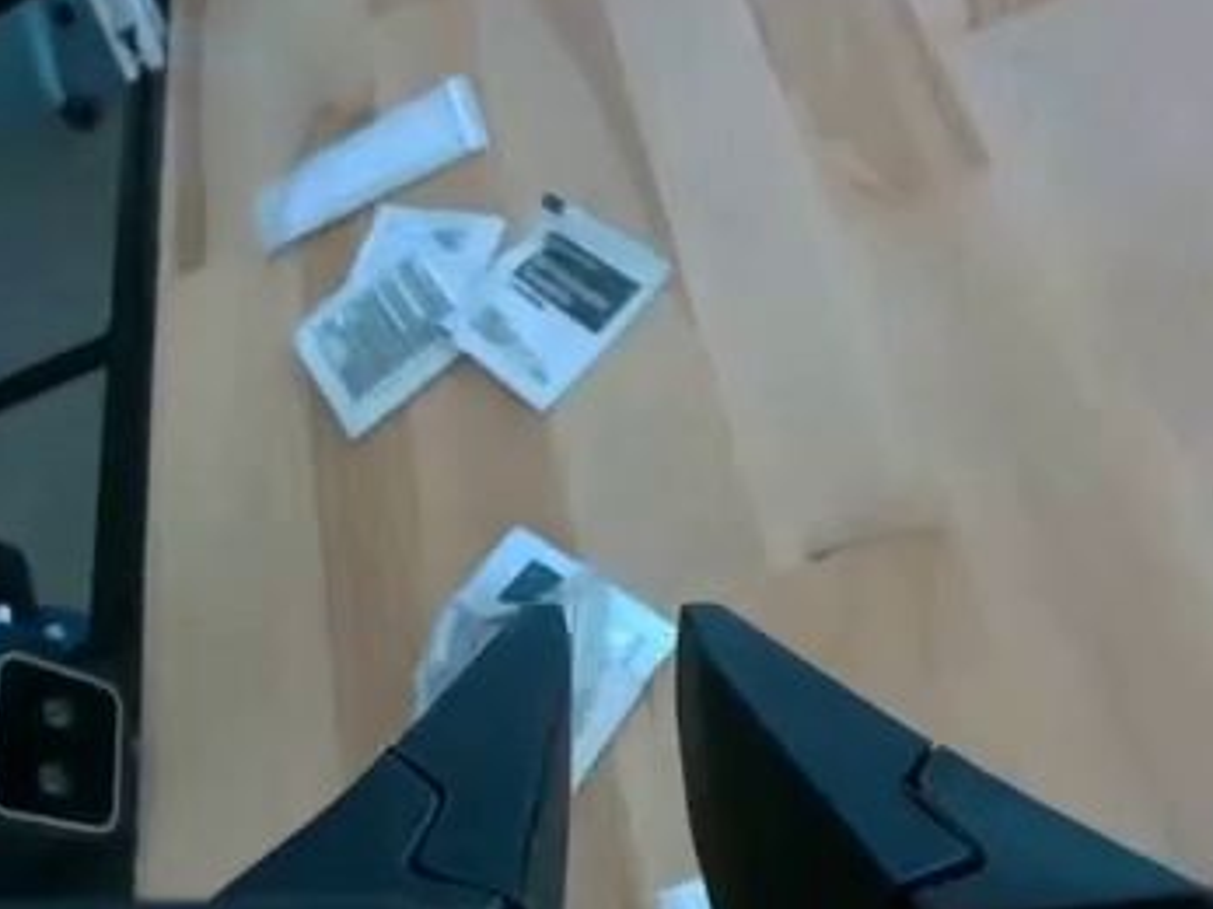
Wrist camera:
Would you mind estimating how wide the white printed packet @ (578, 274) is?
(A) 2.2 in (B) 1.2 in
A

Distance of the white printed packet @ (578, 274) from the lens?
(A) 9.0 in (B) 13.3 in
B

